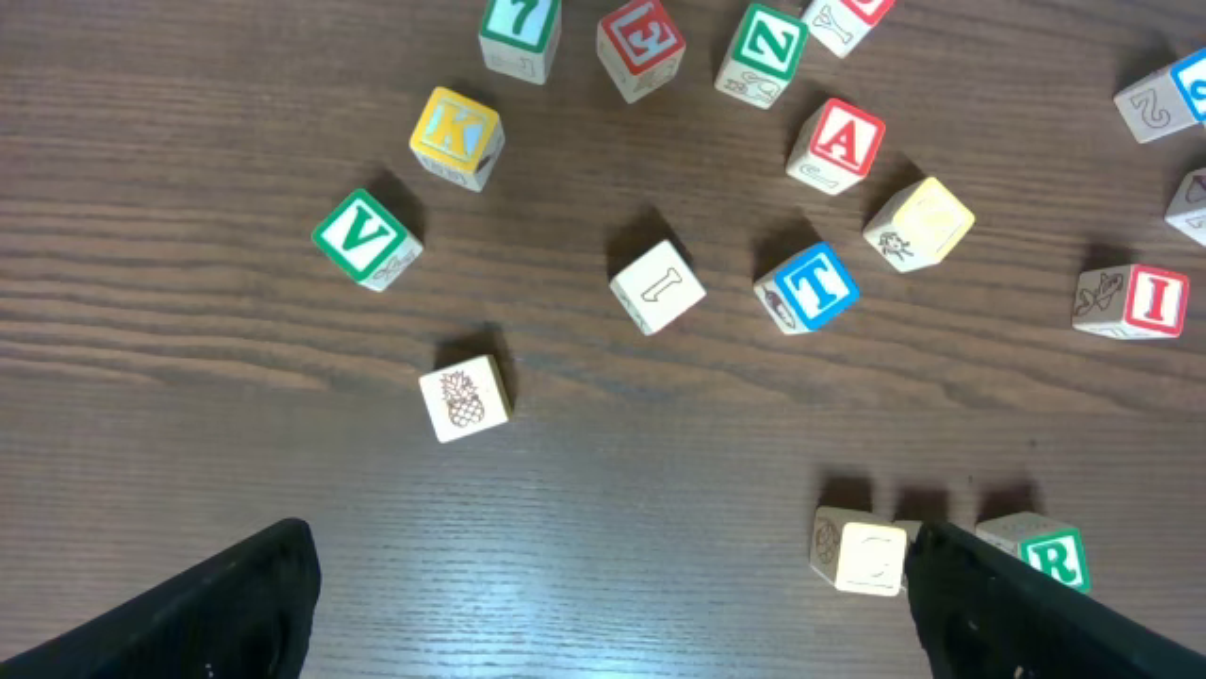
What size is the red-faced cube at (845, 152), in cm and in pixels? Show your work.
True span ≈ 3.4 cm
Edge pixels: (802, 132), (870, 164)
Span in the image = sqrt((870 - 802)^2 + (164 - 132)^2) = 75 px
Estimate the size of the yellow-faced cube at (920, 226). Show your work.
True span ≈ 3.5 cm
Edge pixels: (892, 198), (946, 253)
Span in the image = sqrt((946 - 892)^2 + (253 - 198)^2) = 77 px
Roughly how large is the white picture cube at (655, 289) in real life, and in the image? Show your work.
True span ≈ 3.3 cm
Edge pixels: (626, 311), (687, 266)
Span in the image = sqrt((687 - 626)^2 + (311 - 266)^2) = 76 px
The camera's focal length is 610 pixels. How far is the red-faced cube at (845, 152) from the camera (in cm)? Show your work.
Depth = focal length * true span / span in the image = 610 * 3.4 / 75 = 27.7 cm
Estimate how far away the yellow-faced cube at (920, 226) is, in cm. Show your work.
Depth = focal length * true span / span in the image = 610 * 3.5 / 77 = 27.7 cm
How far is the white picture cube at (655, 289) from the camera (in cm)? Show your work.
Depth = focal length * true span / span in the image = 610 * 3.3 / 76 = 26.5 cm
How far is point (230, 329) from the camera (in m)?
0.282
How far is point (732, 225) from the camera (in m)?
0.302
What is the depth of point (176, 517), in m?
0.276
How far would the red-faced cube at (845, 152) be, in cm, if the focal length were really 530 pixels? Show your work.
Depth = focal length * true span / span in the image = 530 * 3.4 / 75 = 24.0 cm
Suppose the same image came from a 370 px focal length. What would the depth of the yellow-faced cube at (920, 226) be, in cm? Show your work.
Depth = focal length * true span / span in the image = 370 * 3.5 / 77 = 16.8 cm
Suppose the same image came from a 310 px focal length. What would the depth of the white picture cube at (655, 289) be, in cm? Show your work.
Depth = focal length * true span / span in the image = 310 * 3.3 / 76 = 13.5 cm
